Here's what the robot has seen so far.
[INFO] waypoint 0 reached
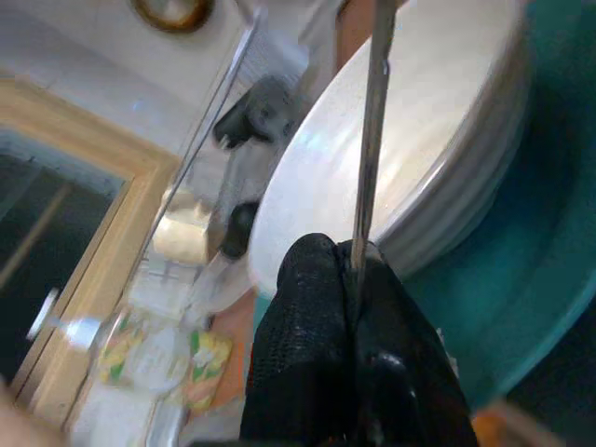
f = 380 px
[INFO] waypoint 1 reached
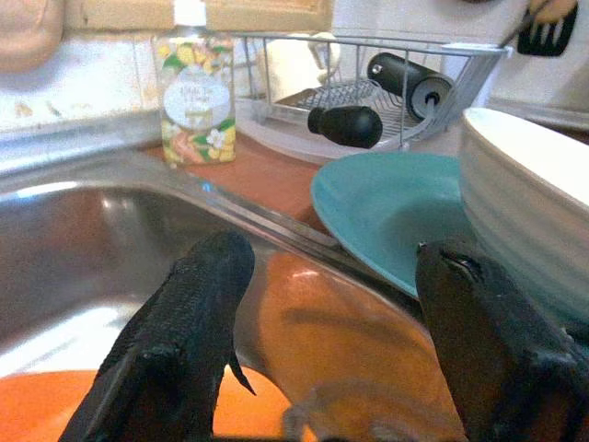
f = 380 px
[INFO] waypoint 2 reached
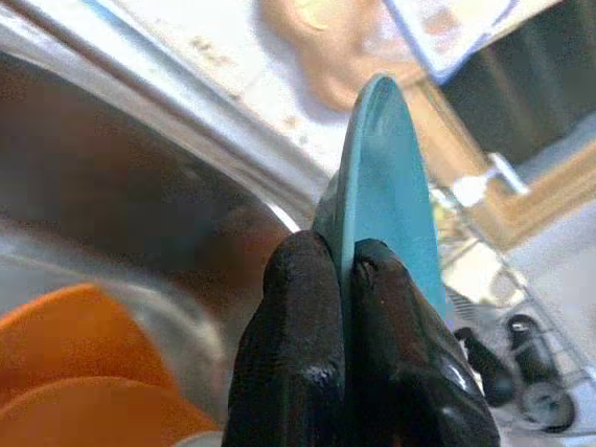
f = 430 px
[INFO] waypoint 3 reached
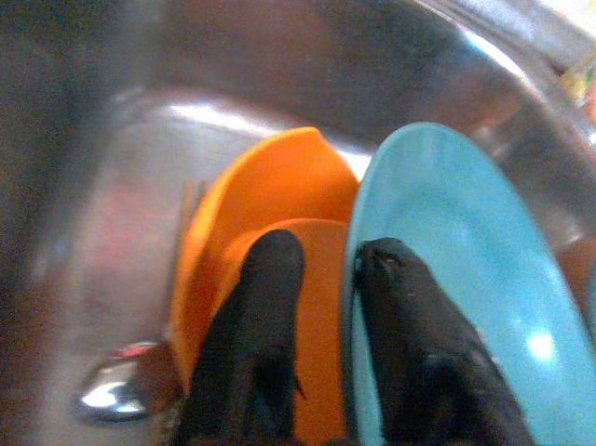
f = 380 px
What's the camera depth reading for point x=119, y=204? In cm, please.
About 23.4 cm.
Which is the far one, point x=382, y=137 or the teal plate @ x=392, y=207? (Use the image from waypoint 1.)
Point x=382, y=137.
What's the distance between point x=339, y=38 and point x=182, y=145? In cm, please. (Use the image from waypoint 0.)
About 35.4 cm.
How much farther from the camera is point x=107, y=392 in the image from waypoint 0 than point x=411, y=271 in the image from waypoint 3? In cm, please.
35.6 cm.
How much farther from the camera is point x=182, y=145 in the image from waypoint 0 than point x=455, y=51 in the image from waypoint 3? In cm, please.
44.1 cm.
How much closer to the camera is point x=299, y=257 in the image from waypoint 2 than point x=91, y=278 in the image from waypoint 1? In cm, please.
25.8 cm.
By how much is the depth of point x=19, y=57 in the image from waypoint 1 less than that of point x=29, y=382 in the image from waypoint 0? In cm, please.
11.0 cm.
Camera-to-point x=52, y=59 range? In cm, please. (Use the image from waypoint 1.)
About 35.8 cm.
